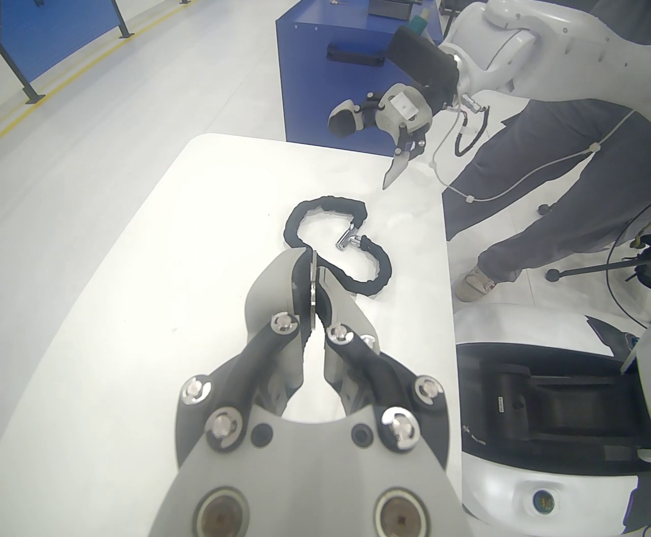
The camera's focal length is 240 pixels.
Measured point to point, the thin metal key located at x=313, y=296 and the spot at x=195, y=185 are 0.50 meters apart.
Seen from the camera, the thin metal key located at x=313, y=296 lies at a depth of 0.12 meters.
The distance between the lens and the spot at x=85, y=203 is 1.30 meters.
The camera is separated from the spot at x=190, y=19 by 2.77 meters.
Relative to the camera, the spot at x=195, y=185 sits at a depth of 0.51 meters.
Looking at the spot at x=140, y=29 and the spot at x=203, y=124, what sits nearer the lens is the spot at x=203, y=124.
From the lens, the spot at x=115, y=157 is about 1.49 meters away.
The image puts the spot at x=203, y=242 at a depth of 0.44 meters.
